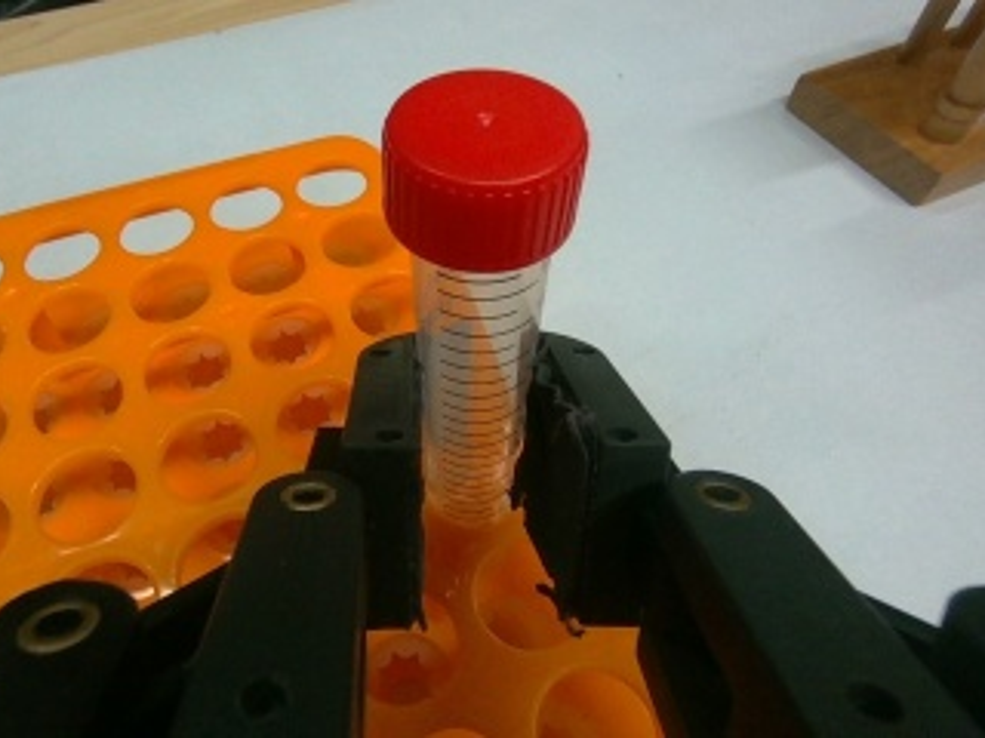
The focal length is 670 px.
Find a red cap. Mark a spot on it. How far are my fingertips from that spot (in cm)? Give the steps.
Where the fingertips would meet: pixel (469, 414), depth ≈ 11.4 cm
Red cap: pixel (487, 139), depth ≈ 5.7 cm
Forward = object depth - fingertip depth = 5.7 - 11.4 = -5.7 cm
Right of the fingertips ≈ -0.3 cm
Down from the fingertips ≈ -2.7 cm
Straight-line distance = sqrt(forward^2 + right^2 + down^2) = sqrt((-5.7)^2 + (-0.3)^2 + (-2.7)^2) = 6.3 cm
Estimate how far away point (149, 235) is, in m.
0.23
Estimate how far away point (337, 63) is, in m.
0.29
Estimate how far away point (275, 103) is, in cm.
27.6
